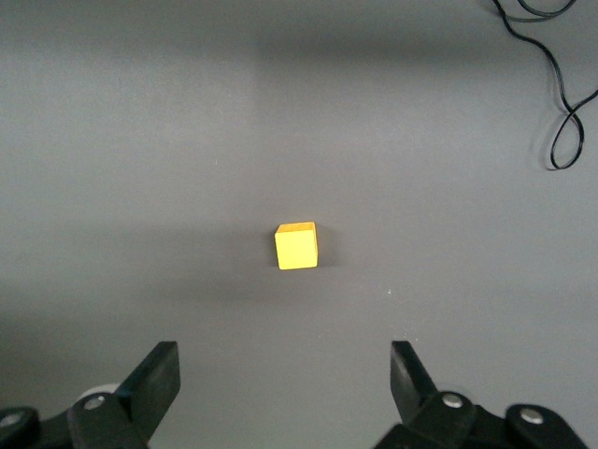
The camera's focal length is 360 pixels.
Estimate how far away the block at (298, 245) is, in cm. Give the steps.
Real span ≈ 5.1 cm
Edge pixels: (276, 247), (315, 244)
Span in the image = √((315 − 276)² + (247 − 244)²) = 39 px
Distance = focal length × real span / span in the image = 360 × 5.1 / 39 = 47.1 cm
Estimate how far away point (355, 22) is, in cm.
45.8
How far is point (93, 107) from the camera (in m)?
0.500
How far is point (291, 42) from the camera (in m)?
0.468
